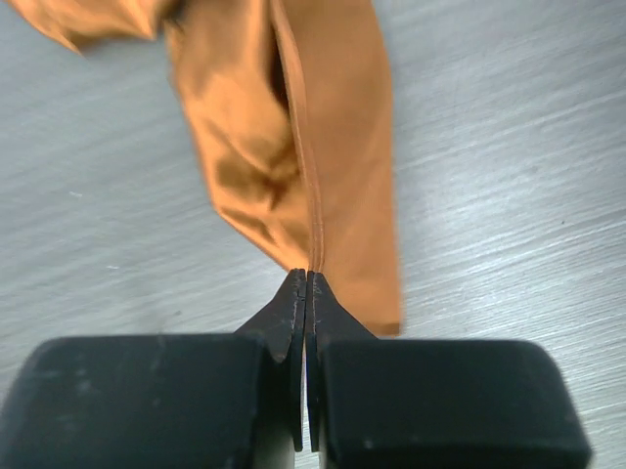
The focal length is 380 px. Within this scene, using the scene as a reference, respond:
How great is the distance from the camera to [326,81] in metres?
0.270

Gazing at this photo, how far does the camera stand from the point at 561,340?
0.291m

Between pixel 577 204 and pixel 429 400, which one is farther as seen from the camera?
pixel 577 204

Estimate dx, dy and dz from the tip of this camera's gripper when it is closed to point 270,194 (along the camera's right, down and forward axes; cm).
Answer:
(-2.9, -4.6, 12.9)

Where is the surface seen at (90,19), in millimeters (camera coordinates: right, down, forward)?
(-146, -140, 247)

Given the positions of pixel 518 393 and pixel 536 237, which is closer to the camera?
pixel 518 393

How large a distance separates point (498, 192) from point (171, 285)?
0.260 m

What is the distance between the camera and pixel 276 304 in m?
0.106

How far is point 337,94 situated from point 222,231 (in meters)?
0.133

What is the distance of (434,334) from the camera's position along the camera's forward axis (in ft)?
0.974

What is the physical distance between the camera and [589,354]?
0.956 ft

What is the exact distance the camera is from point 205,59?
227 millimetres

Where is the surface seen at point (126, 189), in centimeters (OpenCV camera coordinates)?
(-14.6, -3.5, 29.7)

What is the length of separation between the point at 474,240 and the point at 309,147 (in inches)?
5.56

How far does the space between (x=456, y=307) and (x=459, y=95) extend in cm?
15.7

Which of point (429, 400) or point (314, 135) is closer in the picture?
point (429, 400)

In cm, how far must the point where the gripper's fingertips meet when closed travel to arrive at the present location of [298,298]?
3.8

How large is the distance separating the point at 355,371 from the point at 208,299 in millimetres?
284

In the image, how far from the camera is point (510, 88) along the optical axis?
27.0cm

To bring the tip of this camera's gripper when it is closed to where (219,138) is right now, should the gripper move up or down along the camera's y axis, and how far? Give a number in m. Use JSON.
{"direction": "up", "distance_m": 0.079}

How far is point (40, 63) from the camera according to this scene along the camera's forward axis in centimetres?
28.8

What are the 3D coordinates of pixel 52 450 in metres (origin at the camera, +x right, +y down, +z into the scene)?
(-0.020, 0.017, 0.029)

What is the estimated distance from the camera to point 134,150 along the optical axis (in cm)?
29.2

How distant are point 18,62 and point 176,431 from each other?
0.367 m

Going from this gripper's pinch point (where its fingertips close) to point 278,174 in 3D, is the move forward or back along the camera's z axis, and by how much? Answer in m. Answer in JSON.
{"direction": "forward", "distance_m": 0.124}
